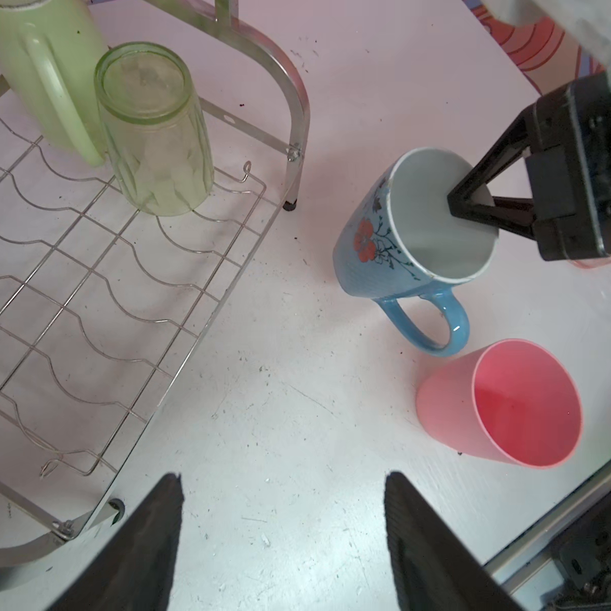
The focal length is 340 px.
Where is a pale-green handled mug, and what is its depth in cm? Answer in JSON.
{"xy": [41, 63], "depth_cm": 22.7}
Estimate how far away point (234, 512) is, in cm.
27.9
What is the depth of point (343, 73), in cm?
44.7
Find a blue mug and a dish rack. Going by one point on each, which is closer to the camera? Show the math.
Blue mug: at (378, 254), depth ≈ 20.8 cm
Dish rack: at (300, 101), depth ≈ 25.4 cm
Comparison: 20.8 < 25.4
Closer to the camera: blue mug
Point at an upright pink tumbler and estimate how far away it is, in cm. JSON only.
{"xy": [501, 407], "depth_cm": 29.8}
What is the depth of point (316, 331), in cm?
33.4
